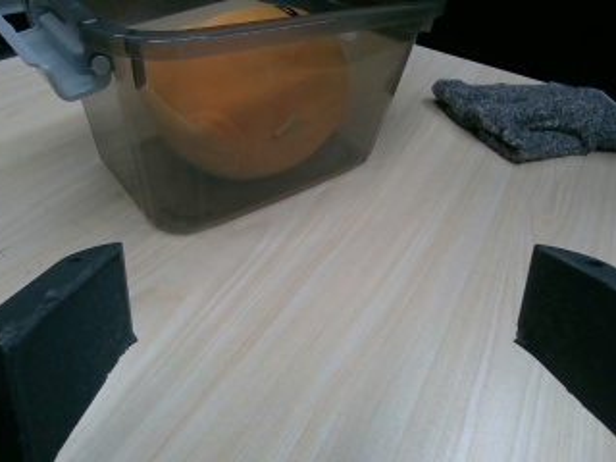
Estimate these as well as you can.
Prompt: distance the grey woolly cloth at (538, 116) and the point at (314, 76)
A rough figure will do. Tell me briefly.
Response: About 27 cm.

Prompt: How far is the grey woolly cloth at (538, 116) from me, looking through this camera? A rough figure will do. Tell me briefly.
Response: Close to 41 cm.

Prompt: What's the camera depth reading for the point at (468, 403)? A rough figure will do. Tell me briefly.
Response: 21 cm.

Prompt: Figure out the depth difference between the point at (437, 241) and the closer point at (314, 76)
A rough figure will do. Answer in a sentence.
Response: I'd say 5 cm.

